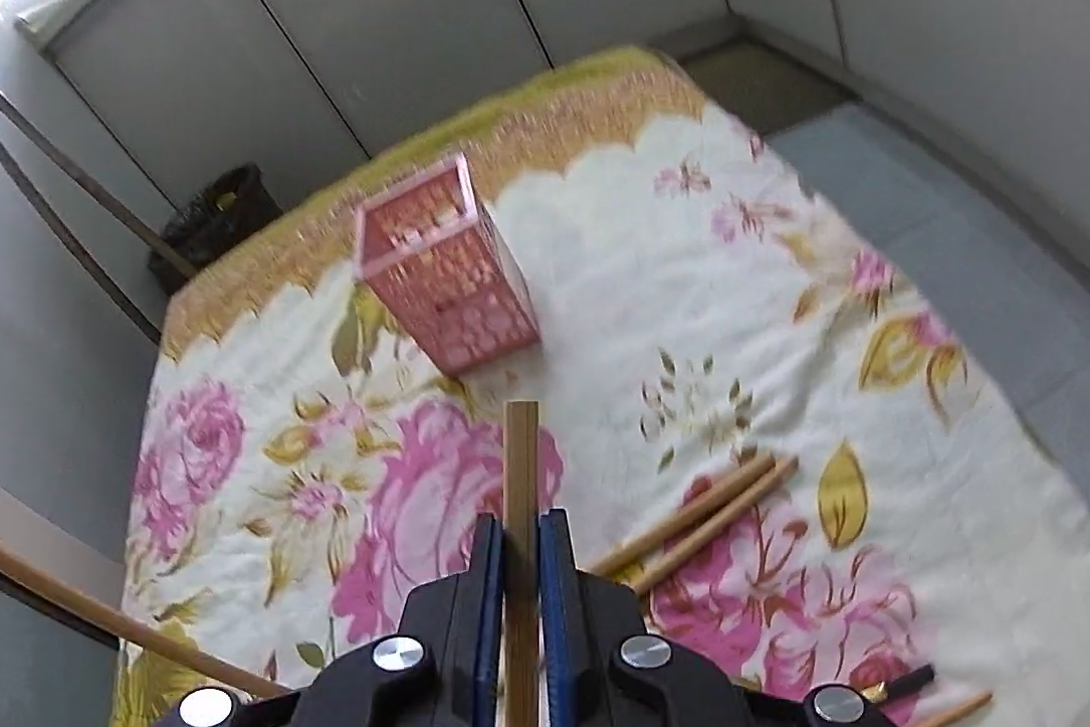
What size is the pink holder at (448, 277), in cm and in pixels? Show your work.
Physical size ≈ 12.6 cm
Edge pixels: (396, 185), (480, 364)
Size in the image = √((480 - 396)² + (364 - 185)²) = 198 px
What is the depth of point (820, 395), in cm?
27.7
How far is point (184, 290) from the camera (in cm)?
66.4
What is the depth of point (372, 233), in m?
0.361
